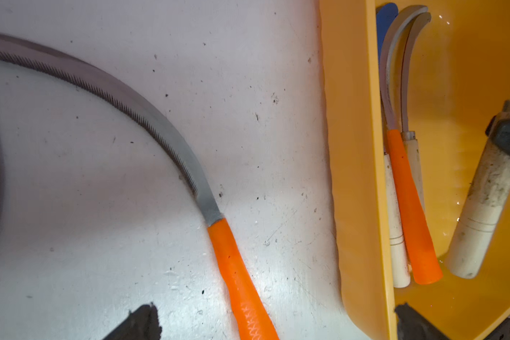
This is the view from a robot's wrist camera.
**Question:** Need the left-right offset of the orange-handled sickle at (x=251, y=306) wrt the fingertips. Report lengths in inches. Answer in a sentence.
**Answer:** My estimate is 0.6 inches to the left.

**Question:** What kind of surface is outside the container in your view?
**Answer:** A speckled, whitish-grey flat surface

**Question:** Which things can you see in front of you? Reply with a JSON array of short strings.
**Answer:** ["sickle with orange handle on the pale surface", "yellow bin", "sickle with orange handle in the bin", "curved blade with pale handle in the bin", "thick pale handle with a dark end in the bin", "blue object in the bin", "dark gripper tips at the bottom edge"]

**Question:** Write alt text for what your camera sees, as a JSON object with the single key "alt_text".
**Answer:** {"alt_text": "A curved, serrated sickle with an orange handle lies on a speckled pale surface beside a yellow bin holding more hand tools."}

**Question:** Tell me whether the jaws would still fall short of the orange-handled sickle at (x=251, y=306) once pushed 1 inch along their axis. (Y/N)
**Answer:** Y

